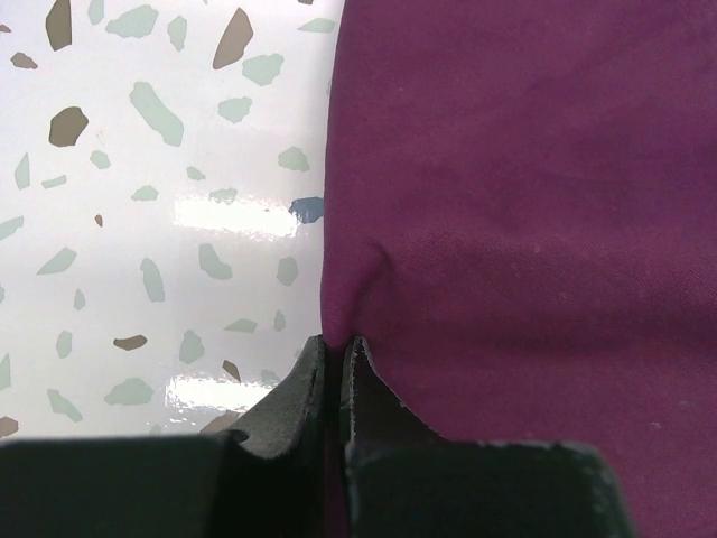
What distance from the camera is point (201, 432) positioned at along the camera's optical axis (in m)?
0.186

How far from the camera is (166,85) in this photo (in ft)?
0.605

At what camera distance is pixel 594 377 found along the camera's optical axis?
0.170 meters

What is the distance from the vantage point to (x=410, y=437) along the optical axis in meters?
0.071

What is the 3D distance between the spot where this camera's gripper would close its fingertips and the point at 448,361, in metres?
0.049

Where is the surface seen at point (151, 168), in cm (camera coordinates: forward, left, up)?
(18.5, 9.1, 4.4)

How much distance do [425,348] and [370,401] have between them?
0.278 ft

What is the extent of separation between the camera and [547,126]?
0.179 m

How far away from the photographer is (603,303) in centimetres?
16.6

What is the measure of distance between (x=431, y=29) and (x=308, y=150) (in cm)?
7.1

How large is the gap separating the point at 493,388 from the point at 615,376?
0.158 ft

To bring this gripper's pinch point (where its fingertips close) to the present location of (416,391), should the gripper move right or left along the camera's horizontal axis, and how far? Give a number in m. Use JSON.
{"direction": "right", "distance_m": 0.028}

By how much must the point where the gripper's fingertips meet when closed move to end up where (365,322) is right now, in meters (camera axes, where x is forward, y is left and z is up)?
(0.024, -0.008, 0.005)

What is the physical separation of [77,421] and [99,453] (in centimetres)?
19.1

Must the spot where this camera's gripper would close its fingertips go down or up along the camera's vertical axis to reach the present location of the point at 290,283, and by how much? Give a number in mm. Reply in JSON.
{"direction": "up", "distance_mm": 20}

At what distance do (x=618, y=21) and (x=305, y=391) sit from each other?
19.2 centimetres

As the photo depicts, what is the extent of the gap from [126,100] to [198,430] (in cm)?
14.5

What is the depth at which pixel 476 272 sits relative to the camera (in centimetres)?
16.8

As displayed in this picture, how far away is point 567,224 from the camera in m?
0.171

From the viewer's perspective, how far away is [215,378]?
0.609ft

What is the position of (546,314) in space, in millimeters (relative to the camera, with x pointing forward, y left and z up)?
(167, -69, -16)

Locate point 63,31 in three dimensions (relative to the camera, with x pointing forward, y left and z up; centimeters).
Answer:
(18.4, 12.9, 10.3)
